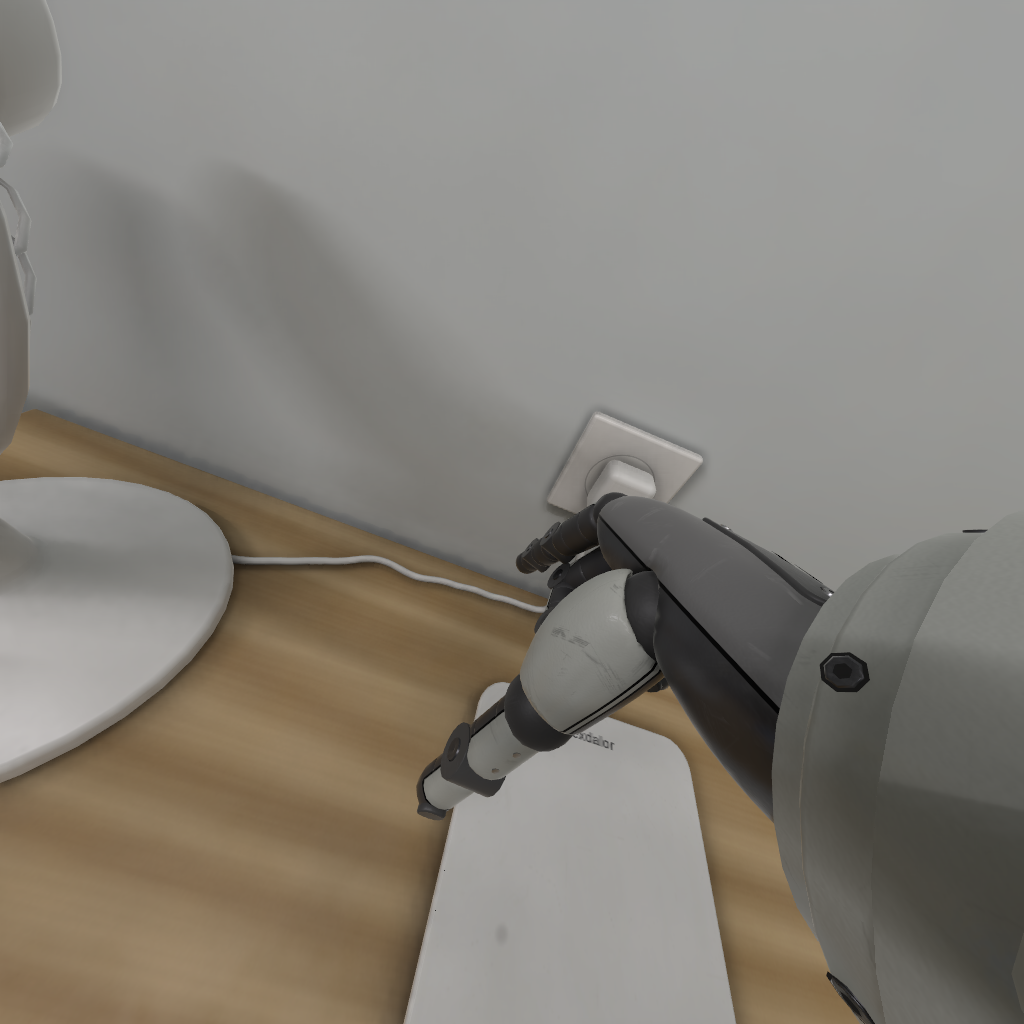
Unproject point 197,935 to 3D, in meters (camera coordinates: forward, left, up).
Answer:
(0.161, 0.140, -0.189)

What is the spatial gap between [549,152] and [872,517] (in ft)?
1.032

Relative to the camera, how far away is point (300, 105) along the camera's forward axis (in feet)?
0.581

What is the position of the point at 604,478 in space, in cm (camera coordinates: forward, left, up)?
(24.9, -6.4, 2.3)

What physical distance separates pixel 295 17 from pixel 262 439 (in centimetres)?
25.0

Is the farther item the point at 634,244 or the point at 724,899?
the point at 724,899

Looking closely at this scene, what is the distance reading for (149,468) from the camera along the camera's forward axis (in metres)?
0.316

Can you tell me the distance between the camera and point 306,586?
0.289 m

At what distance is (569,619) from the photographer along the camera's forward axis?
78mm

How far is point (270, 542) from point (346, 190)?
0.256m

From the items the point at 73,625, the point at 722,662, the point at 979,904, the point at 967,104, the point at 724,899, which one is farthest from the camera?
the point at 724,899

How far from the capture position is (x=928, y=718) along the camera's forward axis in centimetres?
2.7

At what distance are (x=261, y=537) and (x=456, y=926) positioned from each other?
0.951 ft

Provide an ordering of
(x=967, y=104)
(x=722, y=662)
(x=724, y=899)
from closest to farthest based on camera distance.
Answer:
(x=722, y=662) → (x=967, y=104) → (x=724, y=899)

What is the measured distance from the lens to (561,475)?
0.275 metres

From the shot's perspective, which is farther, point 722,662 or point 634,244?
point 634,244

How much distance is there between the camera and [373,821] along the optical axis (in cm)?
20.6

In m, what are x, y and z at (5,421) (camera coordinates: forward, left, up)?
(0.092, 0.129, 0.023)

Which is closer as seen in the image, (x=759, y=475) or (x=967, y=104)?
(x=967, y=104)

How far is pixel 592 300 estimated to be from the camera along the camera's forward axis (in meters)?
0.207

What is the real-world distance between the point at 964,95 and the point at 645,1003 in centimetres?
42.8

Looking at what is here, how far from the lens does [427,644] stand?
28.9cm

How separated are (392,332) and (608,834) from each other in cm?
34.9
